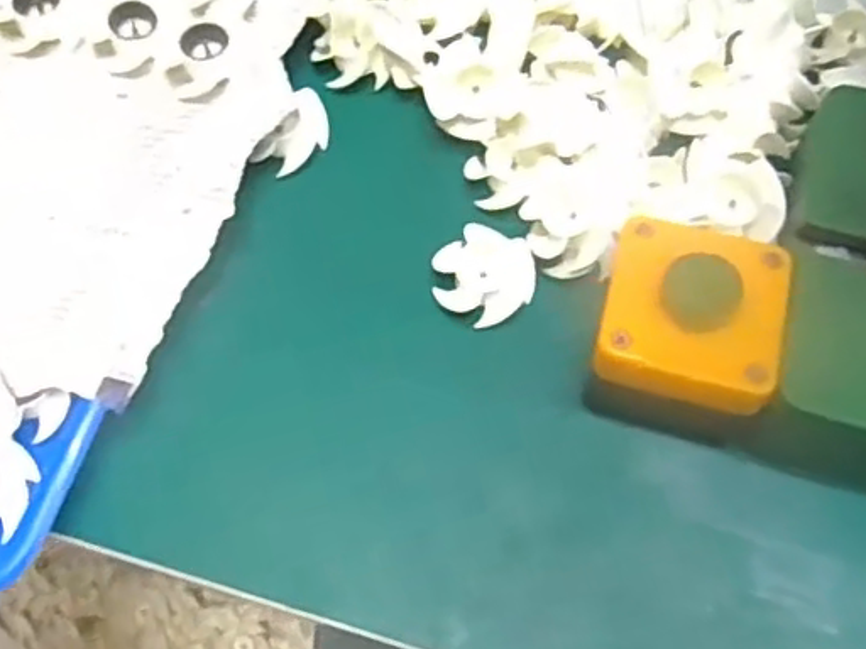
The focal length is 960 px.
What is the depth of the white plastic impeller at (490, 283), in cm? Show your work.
Edges: (481, 223), (481, 331)
True size ≈ 4.8 cm
Apparent size = 331 - 223 = 108 px
Depth = focal length · true size / apparent size = 960 · 4.8 / 108 = 42.7 cm
